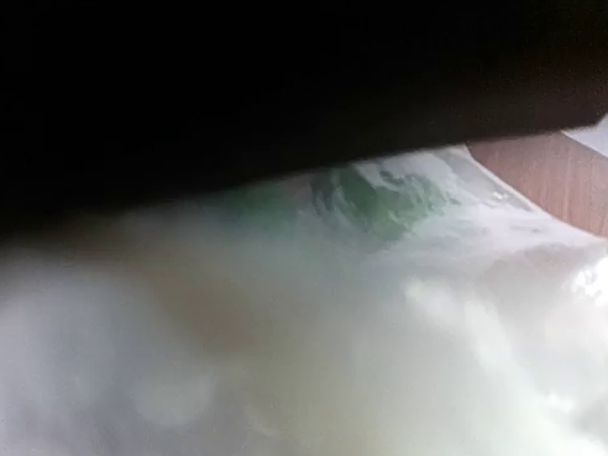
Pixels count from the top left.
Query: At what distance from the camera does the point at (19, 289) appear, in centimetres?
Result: 15.9
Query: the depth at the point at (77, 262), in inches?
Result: 7.0
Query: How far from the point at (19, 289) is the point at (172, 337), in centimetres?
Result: 8.1
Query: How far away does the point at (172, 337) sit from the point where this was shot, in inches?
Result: 6.1
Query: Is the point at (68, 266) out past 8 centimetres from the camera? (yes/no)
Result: yes
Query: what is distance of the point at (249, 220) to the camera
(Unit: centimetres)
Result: 21.8
